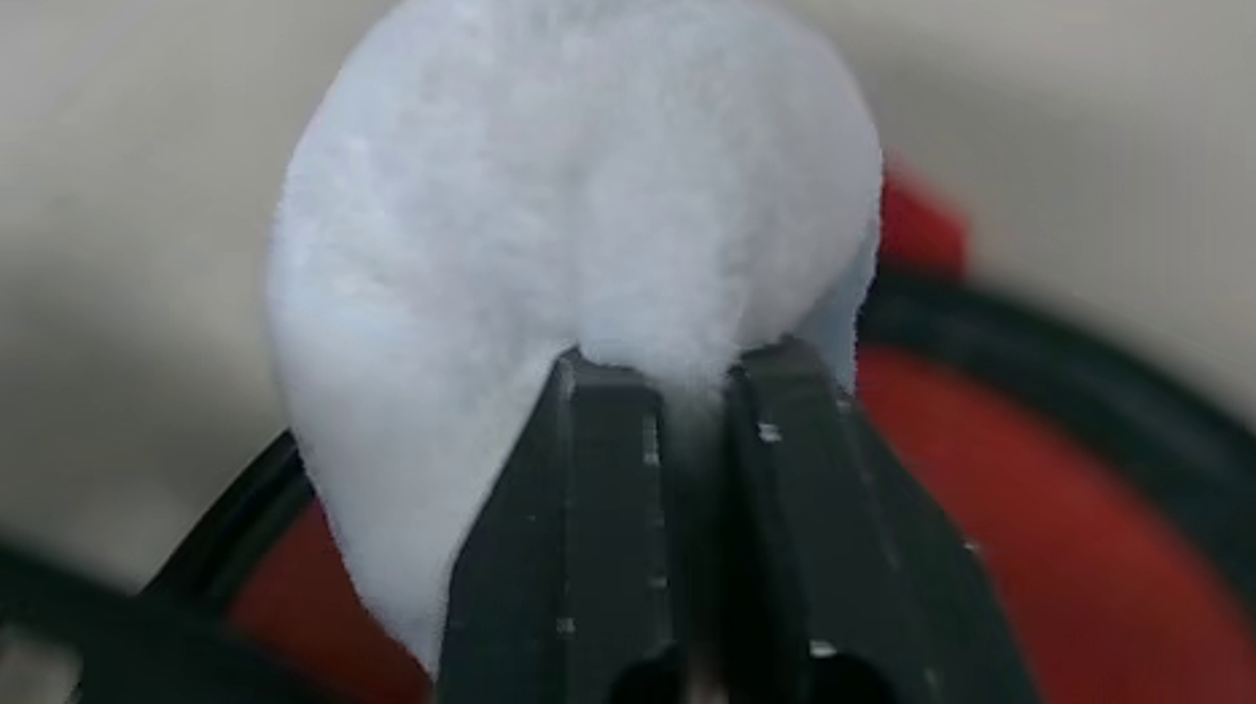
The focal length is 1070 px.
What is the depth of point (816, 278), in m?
0.090
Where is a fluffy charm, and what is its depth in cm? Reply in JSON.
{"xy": [606, 157], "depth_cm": 9.0}
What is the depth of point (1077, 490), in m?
0.135
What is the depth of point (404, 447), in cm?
9.6
